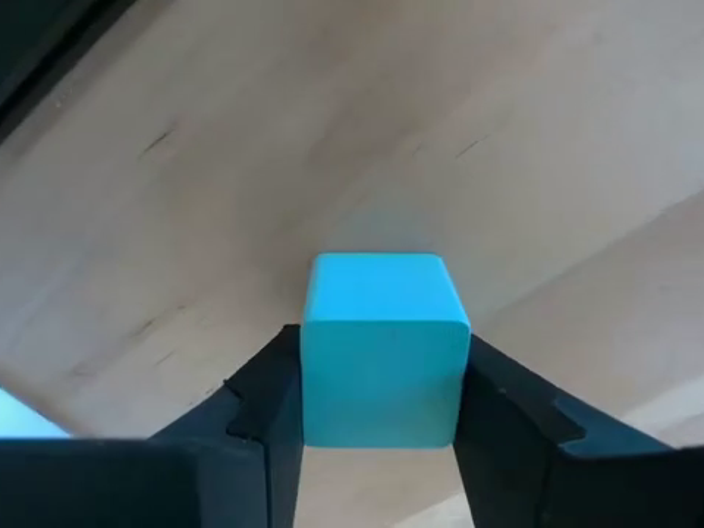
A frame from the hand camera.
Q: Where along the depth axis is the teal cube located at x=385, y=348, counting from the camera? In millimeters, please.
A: 85
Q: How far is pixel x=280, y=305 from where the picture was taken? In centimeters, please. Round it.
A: 12
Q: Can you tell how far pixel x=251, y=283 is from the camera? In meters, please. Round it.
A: 0.12
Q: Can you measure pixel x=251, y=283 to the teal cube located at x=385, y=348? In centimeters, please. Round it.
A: 5
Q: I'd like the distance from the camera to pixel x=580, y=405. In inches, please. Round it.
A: 3
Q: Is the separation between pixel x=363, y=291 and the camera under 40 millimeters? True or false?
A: false
